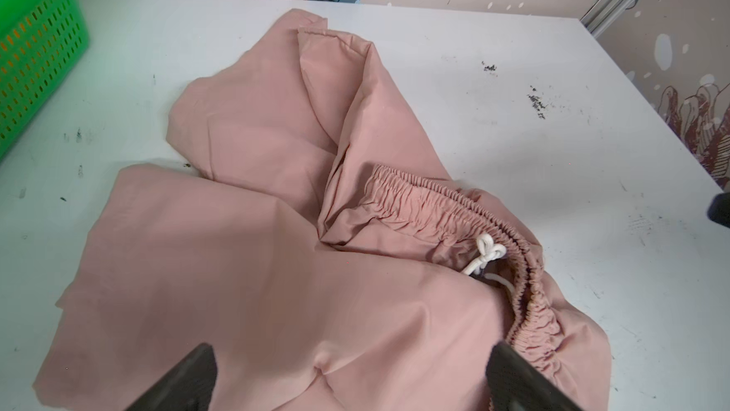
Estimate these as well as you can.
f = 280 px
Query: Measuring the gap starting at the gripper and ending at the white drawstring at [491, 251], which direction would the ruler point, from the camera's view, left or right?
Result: Right.
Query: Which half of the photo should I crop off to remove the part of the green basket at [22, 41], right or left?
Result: Left.
